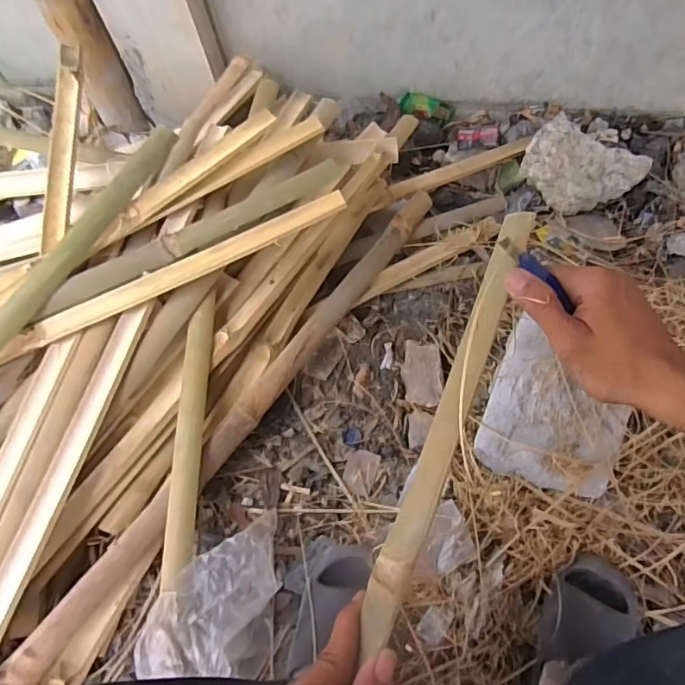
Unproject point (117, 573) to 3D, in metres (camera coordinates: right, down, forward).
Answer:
(-0.276, 0.297, 0.717)

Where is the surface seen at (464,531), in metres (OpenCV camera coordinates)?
(0.174, 0.262, 0.690)

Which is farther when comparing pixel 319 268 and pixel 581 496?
pixel 319 268

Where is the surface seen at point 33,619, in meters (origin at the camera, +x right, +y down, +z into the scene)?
(-0.381, 0.355, 0.734)

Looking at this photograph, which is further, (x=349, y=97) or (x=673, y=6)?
(x=349, y=97)

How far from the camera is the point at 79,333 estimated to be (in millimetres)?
798

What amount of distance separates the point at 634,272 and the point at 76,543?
0.966 metres

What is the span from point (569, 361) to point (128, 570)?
64.9 centimetres

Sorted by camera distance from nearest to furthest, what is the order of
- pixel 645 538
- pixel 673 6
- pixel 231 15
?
pixel 645 538, pixel 673 6, pixel 231 15

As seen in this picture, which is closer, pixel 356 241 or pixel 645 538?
pixel 645 538

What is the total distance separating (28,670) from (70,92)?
84.2 centimetres

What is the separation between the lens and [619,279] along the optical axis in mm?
325

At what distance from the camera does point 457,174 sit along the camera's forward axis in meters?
0.992

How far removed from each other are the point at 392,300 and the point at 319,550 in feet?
1.431

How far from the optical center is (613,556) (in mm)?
666

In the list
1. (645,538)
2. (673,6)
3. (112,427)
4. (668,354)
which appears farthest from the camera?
(673,6)

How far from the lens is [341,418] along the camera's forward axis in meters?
0.839

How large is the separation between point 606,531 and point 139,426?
0.676m

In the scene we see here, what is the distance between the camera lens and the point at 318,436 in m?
0.827

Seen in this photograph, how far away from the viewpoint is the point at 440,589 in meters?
0.685

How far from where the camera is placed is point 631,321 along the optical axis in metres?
0.309

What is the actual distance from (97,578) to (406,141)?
2.985 feet

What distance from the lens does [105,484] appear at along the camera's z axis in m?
0.754
